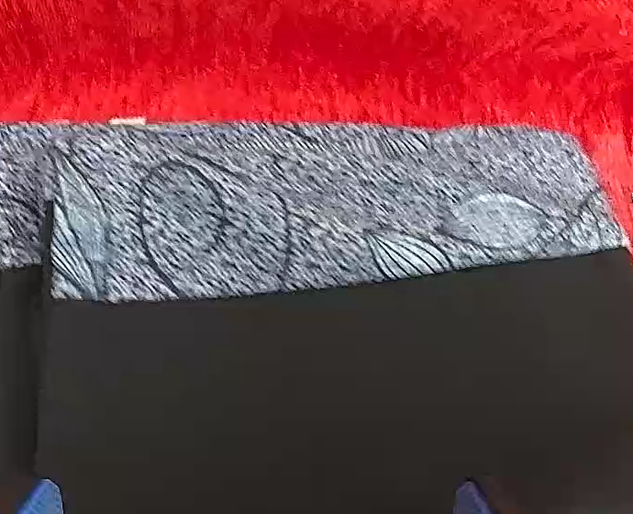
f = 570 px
distance from the red blanket at <252, 3> to the surface at <147, 461> is roughly 16.6 cm
Straight-line distance, the surface at <17, 214> to the surface at <197, 202>: 6.1 cm.
The range from the camera to the red blanket at <252, 3> is 20.2 cm.
The depth of the surface at <125, 364> is 13.8 cm.
The distance from the camera to the surface at <247, 81> is 23.6 cm.
When the surface at <199, 347> and the surface at <178, 35> are compared by distance to the camera, the closer is the surface at <199, 347>.
From the lens, the surface at <147, 461> is about 12.7 cm away.
The range from the camera to the surface at <197, 202> is 15.7 cm.
